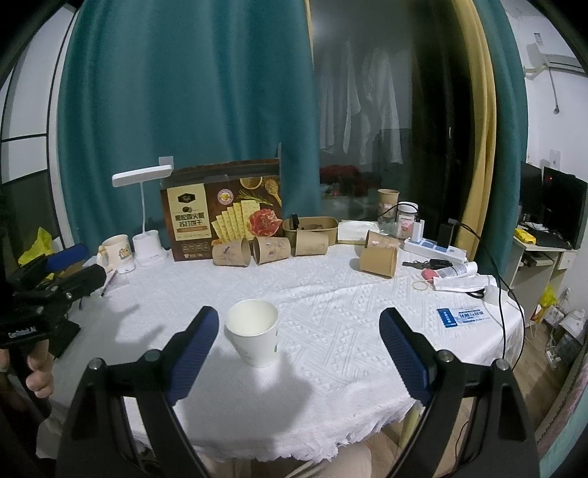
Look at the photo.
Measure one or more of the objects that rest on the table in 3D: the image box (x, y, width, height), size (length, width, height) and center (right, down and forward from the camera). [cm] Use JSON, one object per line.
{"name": "white paper cup", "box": [226, 299, 52, 69], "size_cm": [7.0, 6.8, 8.2], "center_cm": [-5.6, 14.1, 29.7]}

